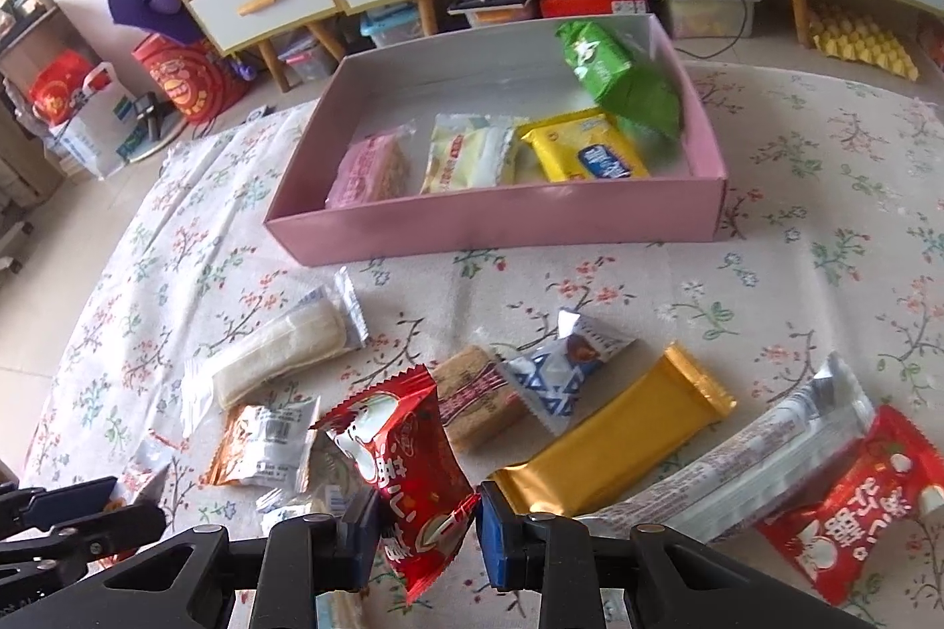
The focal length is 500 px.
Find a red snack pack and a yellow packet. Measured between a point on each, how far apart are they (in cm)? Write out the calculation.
Red snack pack: pixel (388, 428), depth ≈ 13.4 cm
Yellow packet: pixel (574, 144), depth ≈ 25.5 cm
Offset in the image plane ≈ 17.3 cm
Depth offset = 25.5 - 13.4 = 12.1 cm
Straight-line distance = √(offset in the image plane² + depth offset²) = √(17.3² + 12.1²) = 21.1 cm
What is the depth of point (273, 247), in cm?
33.4
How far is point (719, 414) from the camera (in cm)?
18.4
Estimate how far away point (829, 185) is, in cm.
21.6
